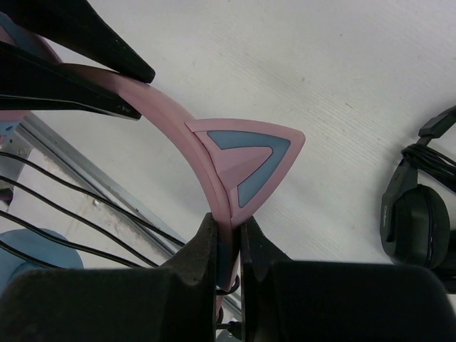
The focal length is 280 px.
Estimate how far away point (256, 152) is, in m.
0.123
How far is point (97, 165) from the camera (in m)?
0.426
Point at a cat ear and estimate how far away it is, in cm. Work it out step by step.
Position in the image: (254, 153)
Endpoints: (216, 171), (302, 133)
Size in pixels = sqrt((302 - 216)^2 + (171 - 133)^2) = 94 px
Real size: about 4.1 cm
Distance from the camera = focal length * real size / size in pixels = 280 * 4.1 / 94 = 12.2 cm
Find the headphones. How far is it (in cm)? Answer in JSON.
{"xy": [418, 238], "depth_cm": 26.1}
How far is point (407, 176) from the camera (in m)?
0.281
